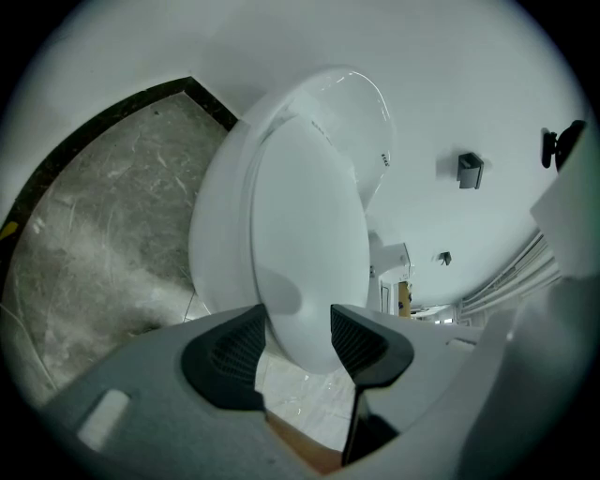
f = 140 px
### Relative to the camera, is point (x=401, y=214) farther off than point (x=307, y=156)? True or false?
True

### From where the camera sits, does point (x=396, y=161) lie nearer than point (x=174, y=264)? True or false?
False

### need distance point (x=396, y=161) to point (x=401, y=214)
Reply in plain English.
42 centimeters

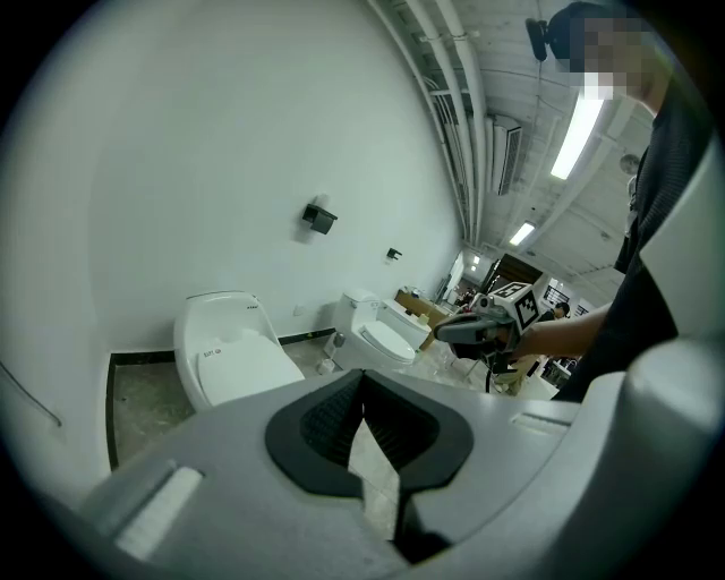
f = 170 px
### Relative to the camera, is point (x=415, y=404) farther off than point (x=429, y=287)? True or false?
False

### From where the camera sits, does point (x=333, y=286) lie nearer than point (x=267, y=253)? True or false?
False

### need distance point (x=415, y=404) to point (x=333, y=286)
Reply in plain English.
145 centimeters

